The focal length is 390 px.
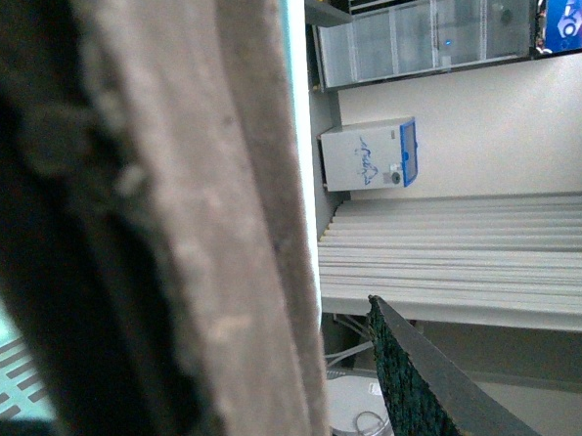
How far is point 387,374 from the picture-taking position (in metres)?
0.088

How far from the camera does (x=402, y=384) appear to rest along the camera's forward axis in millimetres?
79

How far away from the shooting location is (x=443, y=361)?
75mm

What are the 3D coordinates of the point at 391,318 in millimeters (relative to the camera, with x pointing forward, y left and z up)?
(90, -23, -23)

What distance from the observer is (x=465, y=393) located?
0.067m

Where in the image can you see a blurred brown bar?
(164, 228)

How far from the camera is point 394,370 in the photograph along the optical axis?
0.273 ft

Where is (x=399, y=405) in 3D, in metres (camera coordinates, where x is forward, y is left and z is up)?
(0.081, -0.023, -0.039)

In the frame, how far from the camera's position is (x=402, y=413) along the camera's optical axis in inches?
3.13

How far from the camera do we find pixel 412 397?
0.245 feet

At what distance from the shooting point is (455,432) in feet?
0.199
